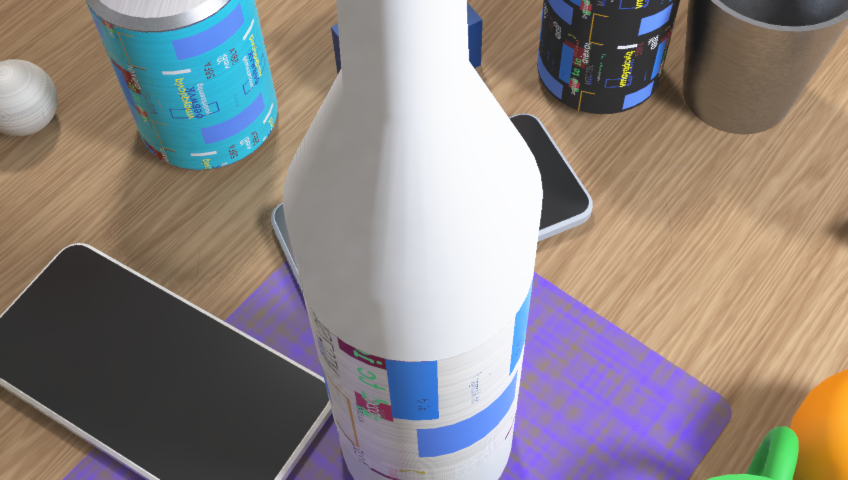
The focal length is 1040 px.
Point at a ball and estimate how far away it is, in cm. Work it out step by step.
Position in the image: (25, 98)
Edge pixels: (28, 134), (29, 62)
Size in the image = √((29 − 28)² + (134 − 62)²) = 72 px
Actual size ≈ 3.7 cm
Distance = focal length × actual size / size in the image = 1040 × 3.7 / 72 = 53.4 cm
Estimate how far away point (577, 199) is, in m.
0.518
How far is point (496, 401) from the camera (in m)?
0.368
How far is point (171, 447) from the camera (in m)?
0.453
